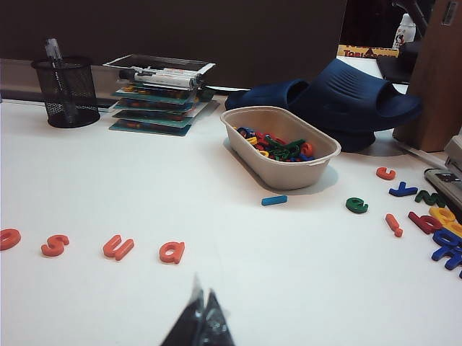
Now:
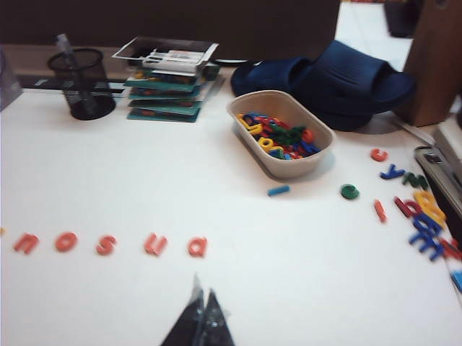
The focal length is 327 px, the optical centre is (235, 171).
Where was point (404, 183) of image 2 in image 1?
[418, 201]
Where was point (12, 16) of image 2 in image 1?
[8, 31]
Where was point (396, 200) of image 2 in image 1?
[411, 215]
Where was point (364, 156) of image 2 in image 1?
[370, 174]
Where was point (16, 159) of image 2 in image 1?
out of view
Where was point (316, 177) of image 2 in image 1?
[317, 190]
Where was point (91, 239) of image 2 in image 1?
[37, 239]
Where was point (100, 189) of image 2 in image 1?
[64, 188]
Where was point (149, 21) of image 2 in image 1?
[147, 43]
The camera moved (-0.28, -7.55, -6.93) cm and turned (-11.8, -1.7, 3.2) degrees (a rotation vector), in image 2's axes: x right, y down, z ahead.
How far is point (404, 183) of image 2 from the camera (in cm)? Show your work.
Match in image 1: (418, 201)
Lens distortion: small
Corrected for the turn = (418, 201) rotated by (11.8, 1.7, -3.2) degrees = (432, 123)
Parallax in y = 123 - 183 = -60 px
Pixels from centre = 123 - 171 = -48 px
Depth = (focal length * move down - pixels from centre * move ahead) / parallax = (327 * (-7.55) - (-48) * (-6.93)) / (-60) = (-2468.85 - 332.64) / (-60) = -2801.49 / (-60) = 46.7 cm
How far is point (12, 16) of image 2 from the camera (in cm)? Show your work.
Match in image 1: (8, 31)
Lens distortion: small
Corrected for the turn = (8, 31) rotated by (11.8, 1.7, -3.2) degrees = (-13, -39)
Parallax in y = -39 - 16 = -55 px
Pixels from centre = -39 - 171 = -210 px
Depth = (focal length * move down - pixels from centre * move ahead) / parallax = (327 * (-7.55) - (-210) * (-6.93)) / (-55) = (-2468.85 - 1455.3) / (-55) = -3924.15 / (-55) = 71.3 cm
